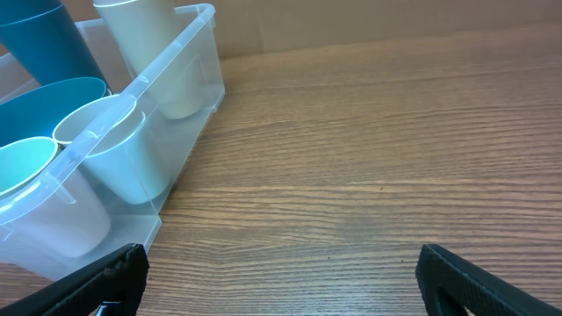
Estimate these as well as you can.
[INFO] the container at (51, 193) left-right relation to gripper: left
[INFO] the dark blue cup at (32, 113) left-right relation to gripper: left
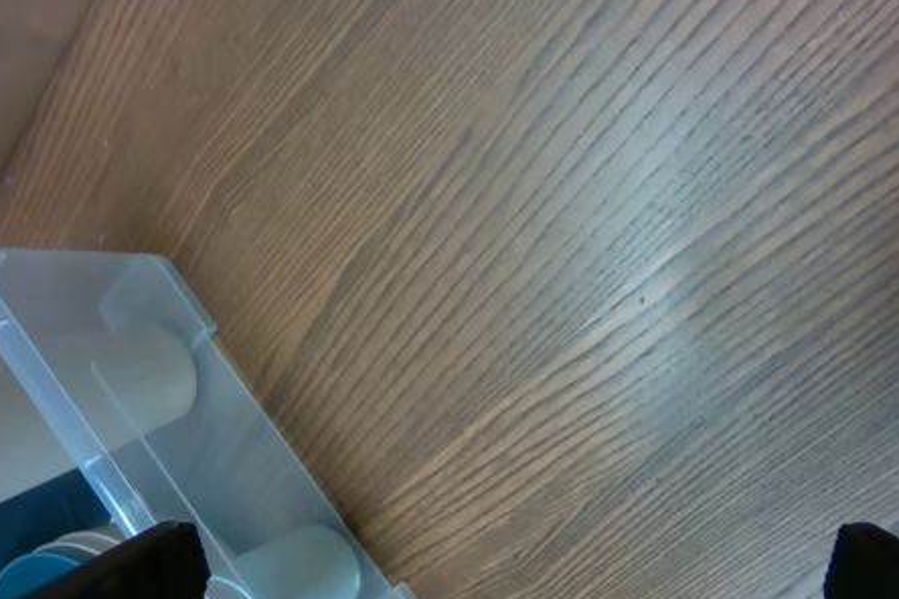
[INFO] the container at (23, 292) left-right relation to gripper: left
